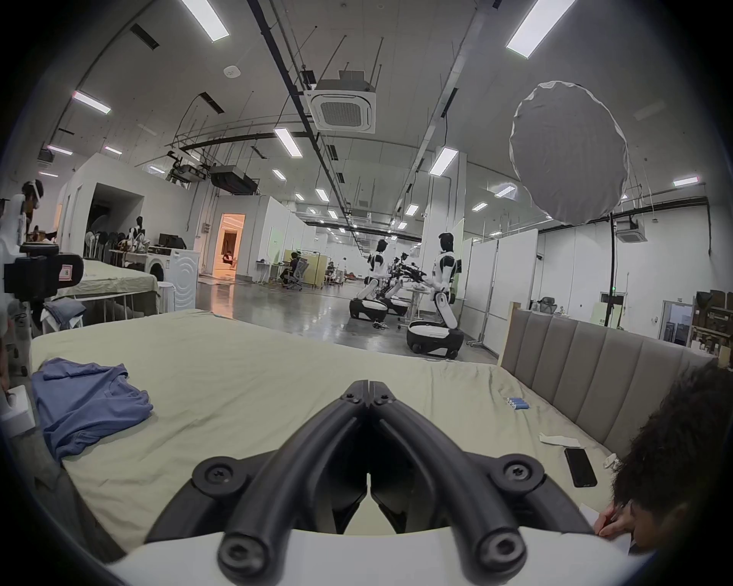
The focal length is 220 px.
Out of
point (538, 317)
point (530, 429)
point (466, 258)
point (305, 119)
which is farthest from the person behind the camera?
point (466, 258)

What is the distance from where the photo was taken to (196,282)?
7.973ft

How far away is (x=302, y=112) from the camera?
2.933 metres

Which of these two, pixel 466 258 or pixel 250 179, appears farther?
pixel 250 179

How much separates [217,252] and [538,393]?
9.009 metres

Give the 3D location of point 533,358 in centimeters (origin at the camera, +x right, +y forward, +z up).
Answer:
(76.7, 77.6, -29.9)

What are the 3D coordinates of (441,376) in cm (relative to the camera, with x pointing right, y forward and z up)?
(33.2, 88.0, -36.6)

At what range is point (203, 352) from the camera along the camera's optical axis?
0.656 meters

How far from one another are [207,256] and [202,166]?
328.4 cm

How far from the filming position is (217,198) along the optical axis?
639.3 cm

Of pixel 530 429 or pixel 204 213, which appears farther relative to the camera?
pixel 204 213

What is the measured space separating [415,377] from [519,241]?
2740mm

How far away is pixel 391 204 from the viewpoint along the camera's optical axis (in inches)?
349.17

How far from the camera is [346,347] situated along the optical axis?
1099 millimetres

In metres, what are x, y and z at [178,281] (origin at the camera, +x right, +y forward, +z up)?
(-2.371, 2.064, 0.149)

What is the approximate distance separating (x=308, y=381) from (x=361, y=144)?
7.639 metres

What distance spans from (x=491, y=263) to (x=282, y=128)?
14.956ft

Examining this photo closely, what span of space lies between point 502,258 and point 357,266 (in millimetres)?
5955

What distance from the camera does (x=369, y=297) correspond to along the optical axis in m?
4.462

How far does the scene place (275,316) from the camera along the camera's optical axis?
342.7cm

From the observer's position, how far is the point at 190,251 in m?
2.214

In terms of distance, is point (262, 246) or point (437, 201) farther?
point (262, 246)

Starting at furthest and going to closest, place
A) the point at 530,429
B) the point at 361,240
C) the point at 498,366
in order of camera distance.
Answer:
the point at 361,240
the point at 498,366
the point at 530,429
